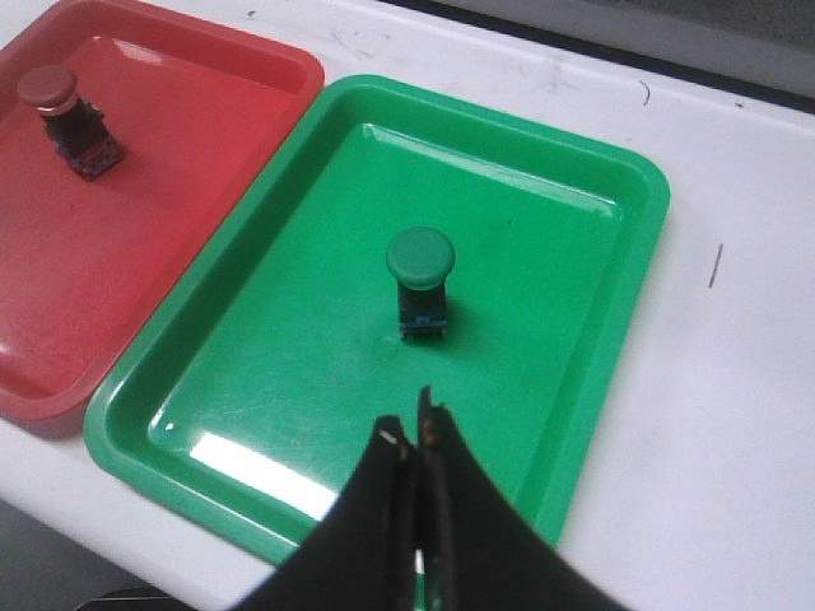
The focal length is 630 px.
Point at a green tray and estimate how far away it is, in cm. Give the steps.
Position in the image: (236, 413)
Endpoints: (189, 270), (600, 406)
Span in the image = sqrt((600 - 189)^2 + (406 - 270)^2) = 433 px
Actual span ≈ 25.7 cm
Distance = focal length * actual span / span in the image = 630 * 25.7 / 433 = 37.4 cm
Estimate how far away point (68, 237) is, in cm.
44.1
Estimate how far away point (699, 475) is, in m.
0.348
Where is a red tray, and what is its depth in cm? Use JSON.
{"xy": [199, 98], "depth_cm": 50.9}
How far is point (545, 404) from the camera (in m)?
0.370
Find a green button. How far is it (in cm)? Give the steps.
Position in the image: (420, 253)
Endpoints: (393, 239), (446, 274)
Span in the image = sqrt((446 - 393)^2 + (274 - 239)^2) = 64 px
Actual span ≈ 3.6 cm
Distance = focal length * actual span / span in the image = 630 * 3.6 / 64 = 35.4 cm
